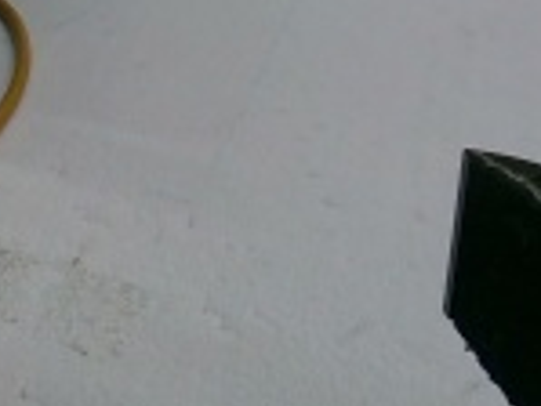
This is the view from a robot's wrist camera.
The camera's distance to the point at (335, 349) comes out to 18.8 centimeters.
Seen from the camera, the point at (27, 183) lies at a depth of 21.8 centimeters.
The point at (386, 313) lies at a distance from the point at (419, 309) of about 0.8 centimeters.
